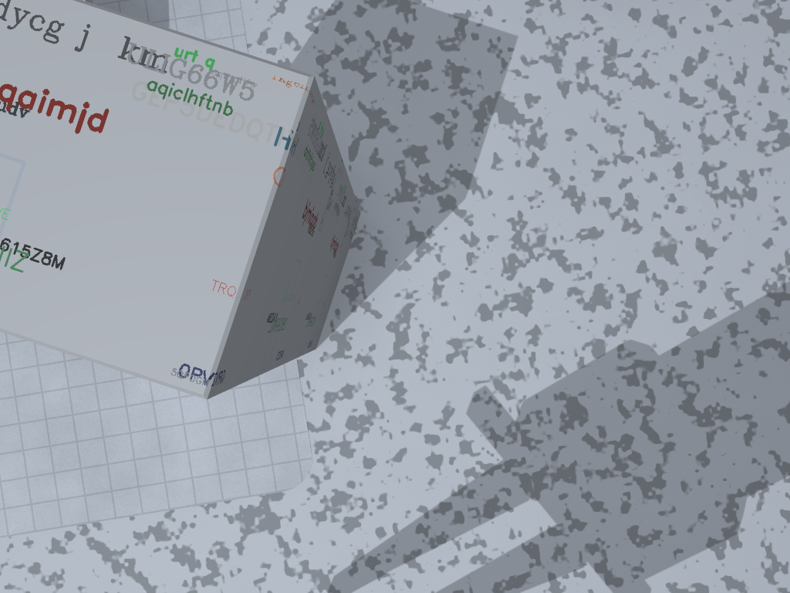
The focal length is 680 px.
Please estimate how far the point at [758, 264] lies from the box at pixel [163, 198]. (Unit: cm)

28.4 cm

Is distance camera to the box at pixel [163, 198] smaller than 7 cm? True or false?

false

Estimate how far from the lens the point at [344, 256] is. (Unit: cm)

30.5 cm

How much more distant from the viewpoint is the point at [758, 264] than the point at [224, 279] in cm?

18.6 cm

